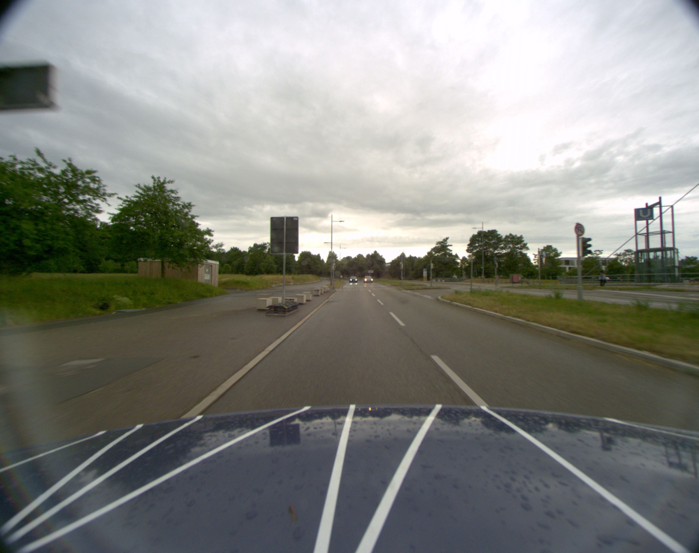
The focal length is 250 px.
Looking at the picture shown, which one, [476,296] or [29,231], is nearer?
[29,231]

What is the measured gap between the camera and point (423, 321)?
932cm

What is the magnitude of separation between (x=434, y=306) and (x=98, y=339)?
1300 centimetres

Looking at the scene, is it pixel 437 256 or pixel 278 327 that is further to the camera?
pixel 437 256

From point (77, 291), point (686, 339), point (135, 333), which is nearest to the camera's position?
point (686, 339)

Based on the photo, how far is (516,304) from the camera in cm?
1182

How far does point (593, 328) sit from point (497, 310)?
13.5 ft

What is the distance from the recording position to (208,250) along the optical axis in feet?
56.4

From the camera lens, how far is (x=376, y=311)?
488 inches

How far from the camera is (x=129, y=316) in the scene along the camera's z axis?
1054 cm

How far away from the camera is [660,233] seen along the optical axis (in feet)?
107

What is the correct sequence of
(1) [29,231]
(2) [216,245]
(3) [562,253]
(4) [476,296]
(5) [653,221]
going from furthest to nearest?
(3) [562,253]
(5) [653,221]
(2) [216,245]
(4) [476,296]
(1) [29,231]

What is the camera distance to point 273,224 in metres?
11.0

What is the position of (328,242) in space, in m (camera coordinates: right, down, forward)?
(-2.98, -4.82, 36.42)

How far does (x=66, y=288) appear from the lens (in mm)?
10778

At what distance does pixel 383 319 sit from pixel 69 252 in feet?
44.8

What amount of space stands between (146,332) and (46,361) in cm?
253

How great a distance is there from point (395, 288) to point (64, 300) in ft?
92.9

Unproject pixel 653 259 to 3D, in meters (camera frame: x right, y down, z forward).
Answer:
(39.96, -2.24, 32.80)

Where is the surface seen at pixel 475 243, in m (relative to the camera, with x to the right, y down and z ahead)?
(34.54, -8.84, 69.03)

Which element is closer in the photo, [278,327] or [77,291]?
[278,327]

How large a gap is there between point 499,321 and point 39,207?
18707mm

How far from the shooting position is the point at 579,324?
23.0ft
